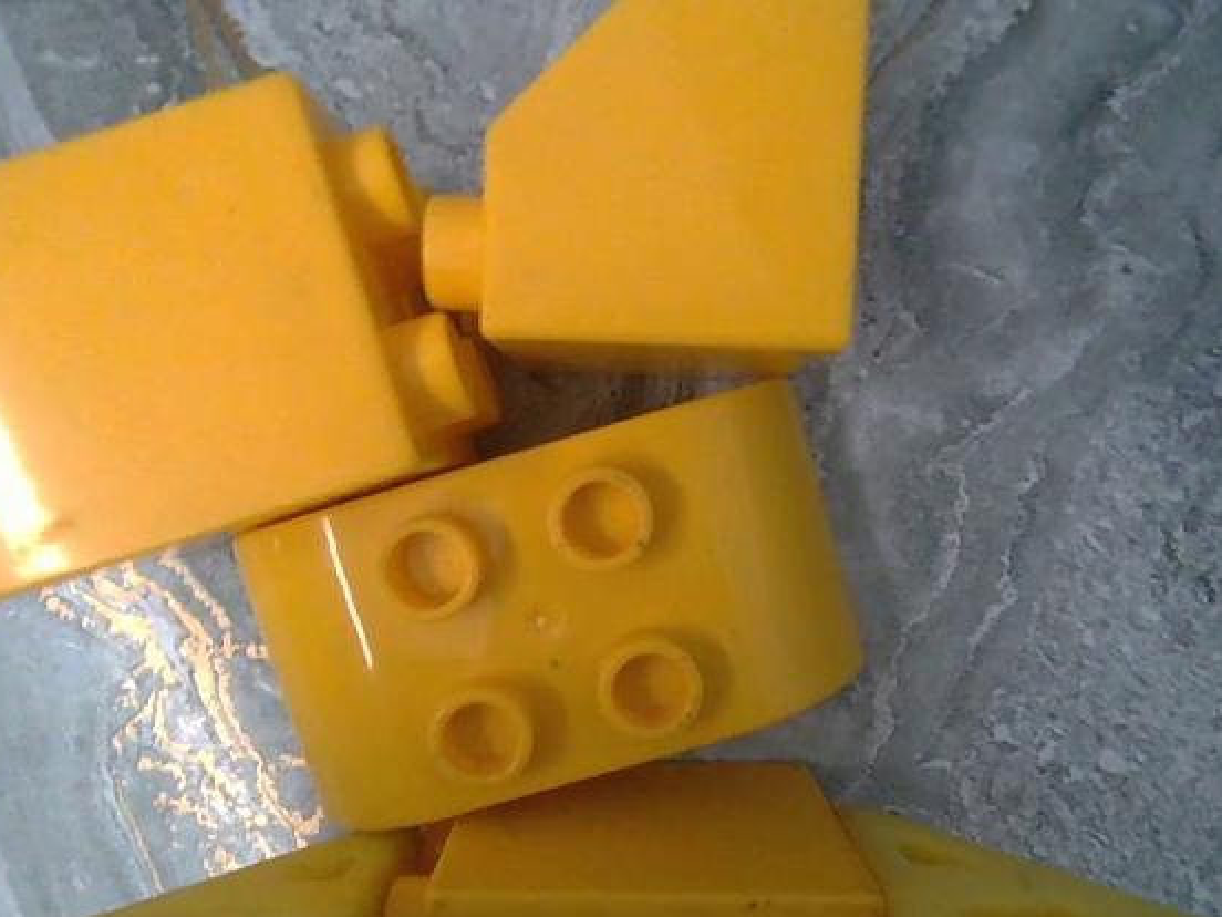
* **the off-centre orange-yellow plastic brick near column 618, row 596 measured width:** 3.0 cm.
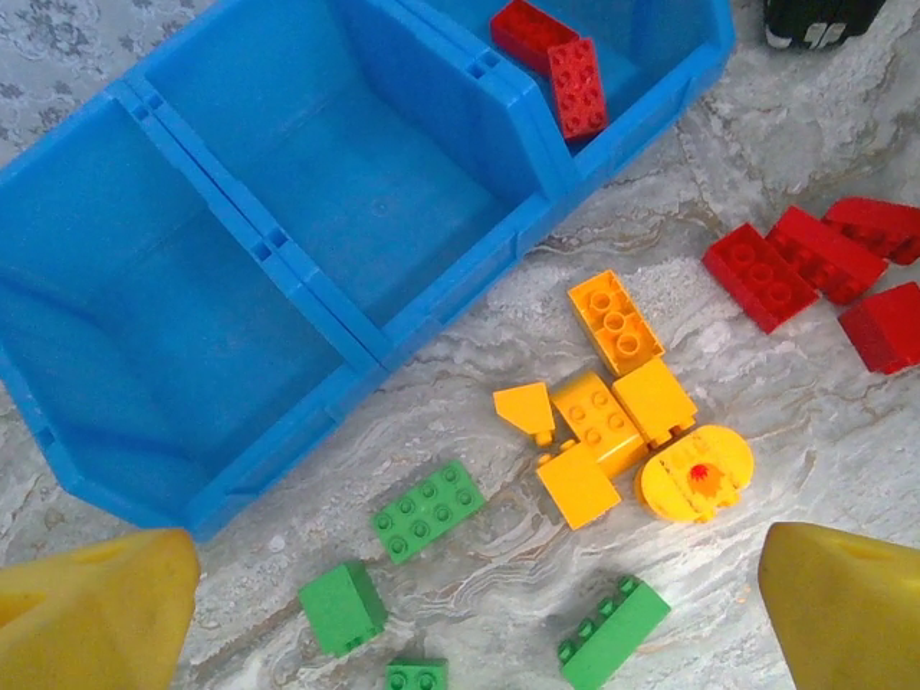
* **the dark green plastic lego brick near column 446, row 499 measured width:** 3.1 cm.
